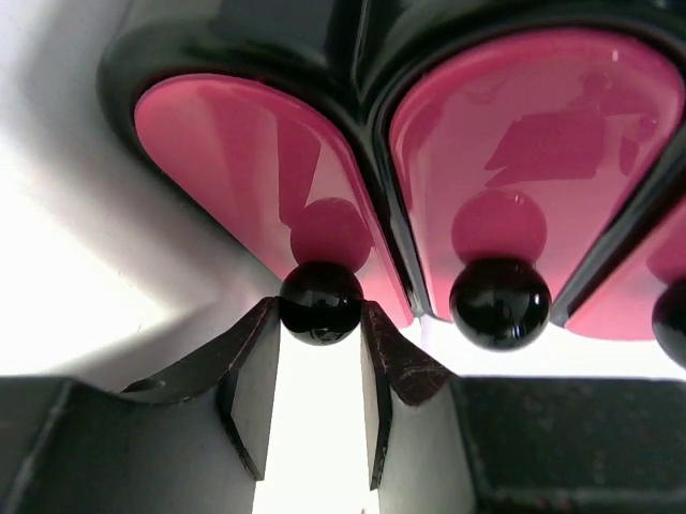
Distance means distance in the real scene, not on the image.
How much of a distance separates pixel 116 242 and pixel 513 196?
0.096 meters

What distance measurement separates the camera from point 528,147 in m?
0.078

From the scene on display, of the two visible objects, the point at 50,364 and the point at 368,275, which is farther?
the point at 368,275

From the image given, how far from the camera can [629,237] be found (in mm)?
105

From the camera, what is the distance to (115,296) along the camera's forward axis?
10.5 centimetres

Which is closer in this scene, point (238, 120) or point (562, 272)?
point (238, 120)

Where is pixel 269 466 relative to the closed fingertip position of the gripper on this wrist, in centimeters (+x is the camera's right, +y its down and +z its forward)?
(-2.5, 7.8, 4.3)

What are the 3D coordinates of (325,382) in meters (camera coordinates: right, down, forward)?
(-0.006, 0.077, 0.267)

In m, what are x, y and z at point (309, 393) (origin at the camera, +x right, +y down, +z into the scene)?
(-0.015, 0.075, 0.239)

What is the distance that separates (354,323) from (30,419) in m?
0.110

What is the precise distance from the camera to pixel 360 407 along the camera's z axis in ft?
1.177

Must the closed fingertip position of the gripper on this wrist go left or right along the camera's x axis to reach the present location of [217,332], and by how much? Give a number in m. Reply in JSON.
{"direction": "left", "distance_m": 0.036}

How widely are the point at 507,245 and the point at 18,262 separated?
11.5 centimetres

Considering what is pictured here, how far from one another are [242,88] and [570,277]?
0.115 meters

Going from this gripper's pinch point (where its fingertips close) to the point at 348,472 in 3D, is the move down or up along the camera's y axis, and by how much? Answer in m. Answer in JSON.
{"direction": "down", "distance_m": 0.149}

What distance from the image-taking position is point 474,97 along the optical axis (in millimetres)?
69

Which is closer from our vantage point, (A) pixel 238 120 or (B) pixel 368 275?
(A) pixel 238 120

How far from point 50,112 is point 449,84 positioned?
0.081 m

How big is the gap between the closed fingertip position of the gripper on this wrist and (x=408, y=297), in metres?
0.043

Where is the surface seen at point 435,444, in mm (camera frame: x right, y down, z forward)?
(12, 21, 48)

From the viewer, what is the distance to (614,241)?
0.357 feet

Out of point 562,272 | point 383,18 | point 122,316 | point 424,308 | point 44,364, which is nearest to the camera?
point 383,18

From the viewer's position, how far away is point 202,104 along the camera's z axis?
0.260 ft

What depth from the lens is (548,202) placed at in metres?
0.094

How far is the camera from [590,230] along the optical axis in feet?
0.339

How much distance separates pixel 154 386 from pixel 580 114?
0.086 metres

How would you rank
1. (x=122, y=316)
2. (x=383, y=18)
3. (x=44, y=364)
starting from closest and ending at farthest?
(x=383, y=18)
(x=44, y=364)
(x=122, y=316)
